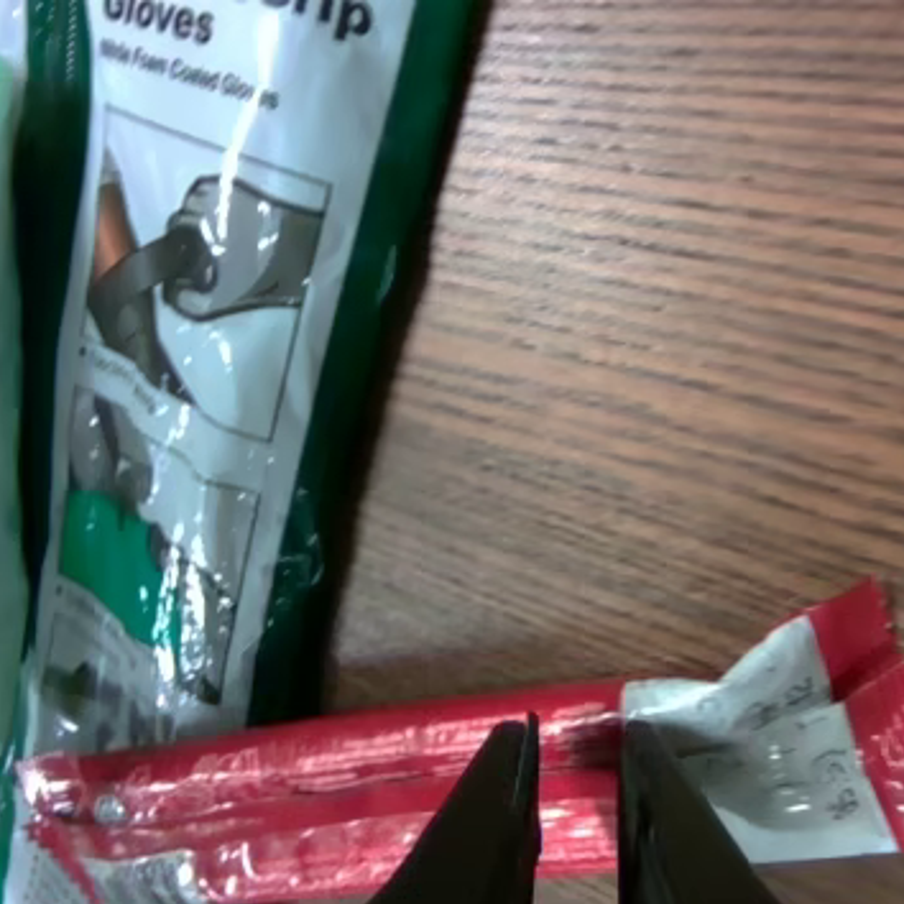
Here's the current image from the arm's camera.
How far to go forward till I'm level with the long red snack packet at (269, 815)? 0.9 inches
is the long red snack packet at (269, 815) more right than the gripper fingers nope
